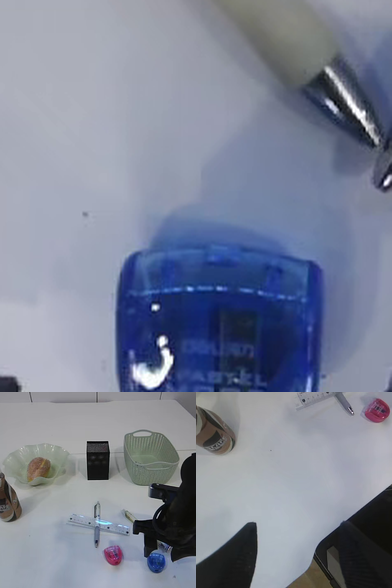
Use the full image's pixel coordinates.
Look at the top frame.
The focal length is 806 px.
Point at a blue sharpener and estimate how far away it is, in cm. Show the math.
Position in the image: (220, 356)
Edges: (115, 352), (320, 363)
Span in pixels = sqrt((320 - 115)^2 + (363 - 352)^2) = 205 px
Actual span: about 3.6 cm
Depth = focal length * actual span / span in pixels = 806 * 3.6 / 205 = 14.2 cm
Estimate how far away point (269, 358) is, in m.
0.14
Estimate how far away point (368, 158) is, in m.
0.14
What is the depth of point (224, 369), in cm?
13.9
